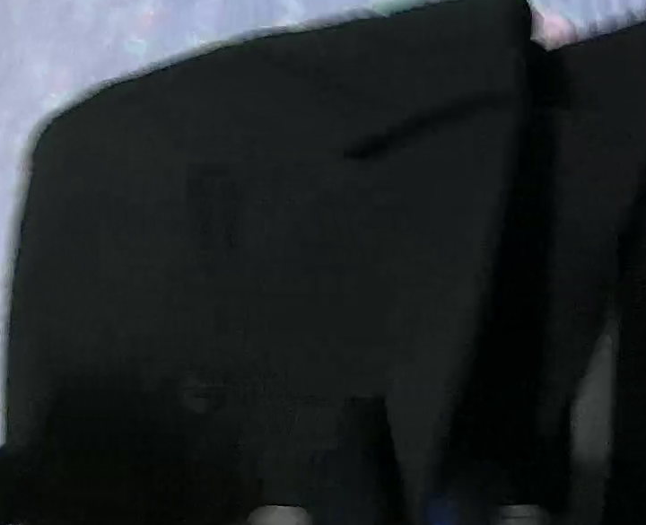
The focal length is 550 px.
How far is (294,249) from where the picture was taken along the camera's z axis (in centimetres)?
15.6

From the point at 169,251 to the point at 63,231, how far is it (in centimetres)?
8.2

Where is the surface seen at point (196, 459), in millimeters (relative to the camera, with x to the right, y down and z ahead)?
(-44, 65, 174)

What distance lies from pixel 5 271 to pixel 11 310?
0.097m

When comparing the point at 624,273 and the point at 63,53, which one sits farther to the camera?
the point at 63,53

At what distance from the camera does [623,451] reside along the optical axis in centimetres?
10.7

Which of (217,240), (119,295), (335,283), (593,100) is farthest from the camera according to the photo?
(119,295)

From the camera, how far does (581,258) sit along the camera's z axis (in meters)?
0.116

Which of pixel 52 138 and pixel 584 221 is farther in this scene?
pixel 52 138

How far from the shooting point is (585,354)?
115 millimetres

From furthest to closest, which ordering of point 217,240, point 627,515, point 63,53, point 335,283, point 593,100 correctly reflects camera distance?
1. point 63,53
2. point 217,240
3. point 335,283
4. point 593,100
5. point 627,515

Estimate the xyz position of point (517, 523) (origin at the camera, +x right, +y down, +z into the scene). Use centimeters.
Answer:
(3.0, 4.2, 7.7)

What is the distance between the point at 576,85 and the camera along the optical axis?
0.127m

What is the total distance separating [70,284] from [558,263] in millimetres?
200

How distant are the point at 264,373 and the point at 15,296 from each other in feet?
0.581

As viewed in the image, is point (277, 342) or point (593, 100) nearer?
point (593, 100)

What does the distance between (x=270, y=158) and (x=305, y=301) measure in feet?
0.147

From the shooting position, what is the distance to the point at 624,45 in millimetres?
122

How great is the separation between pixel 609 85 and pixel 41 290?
0.814ft

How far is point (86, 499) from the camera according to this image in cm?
19.4

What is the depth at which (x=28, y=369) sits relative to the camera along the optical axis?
24.1 centimetres

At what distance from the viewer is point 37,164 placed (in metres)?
0.268

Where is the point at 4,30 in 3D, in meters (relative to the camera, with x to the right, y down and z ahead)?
(-0.345, -0.241, 0.479)
